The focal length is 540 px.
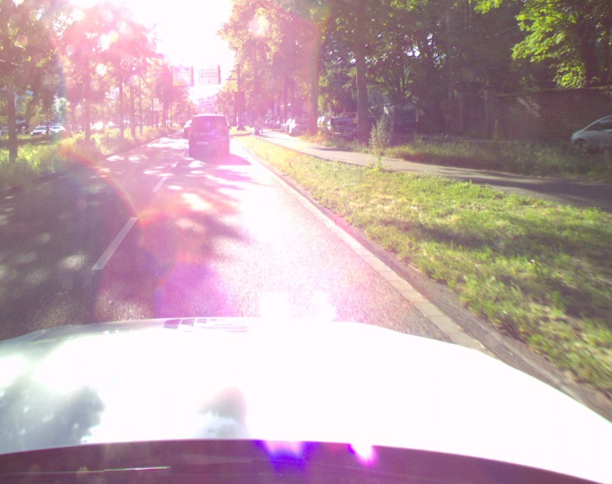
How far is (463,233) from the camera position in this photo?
6.50m

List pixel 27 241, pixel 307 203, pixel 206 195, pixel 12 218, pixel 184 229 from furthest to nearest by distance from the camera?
pixel 206 195 → pixel 307 203 → pixel 12 218 → pixel 184 229 → pixel 27 241

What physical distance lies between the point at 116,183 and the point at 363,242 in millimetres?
7974

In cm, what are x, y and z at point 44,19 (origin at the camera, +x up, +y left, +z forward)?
(887, 1082, 1947)

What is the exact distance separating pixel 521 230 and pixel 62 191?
8.82 meters

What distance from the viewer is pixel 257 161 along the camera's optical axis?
64.7 feet

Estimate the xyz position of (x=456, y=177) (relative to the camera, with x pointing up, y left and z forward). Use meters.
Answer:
(1.31, -2.85, 11.27)

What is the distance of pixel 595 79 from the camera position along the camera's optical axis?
2781 cm

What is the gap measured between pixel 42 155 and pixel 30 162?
3485 millimetres

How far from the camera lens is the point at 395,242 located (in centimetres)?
633

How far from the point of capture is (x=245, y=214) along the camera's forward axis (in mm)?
8703

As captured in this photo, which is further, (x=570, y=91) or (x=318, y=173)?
(x=570, y=91)

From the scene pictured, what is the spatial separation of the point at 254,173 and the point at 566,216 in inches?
351

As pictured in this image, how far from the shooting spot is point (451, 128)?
4240cm

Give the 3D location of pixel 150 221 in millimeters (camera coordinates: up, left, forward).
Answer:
(274, 2384, 8064)

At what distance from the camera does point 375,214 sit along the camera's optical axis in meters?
7.71

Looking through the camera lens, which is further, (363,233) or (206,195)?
(206,195)

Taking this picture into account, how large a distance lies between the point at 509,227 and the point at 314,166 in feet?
26.4

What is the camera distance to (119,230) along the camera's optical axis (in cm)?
717

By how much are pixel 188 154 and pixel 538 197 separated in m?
17.3

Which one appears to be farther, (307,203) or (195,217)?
(307,203)

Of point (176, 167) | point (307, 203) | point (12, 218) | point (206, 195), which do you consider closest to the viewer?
point (12, 218)

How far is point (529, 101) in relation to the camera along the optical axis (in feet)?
101
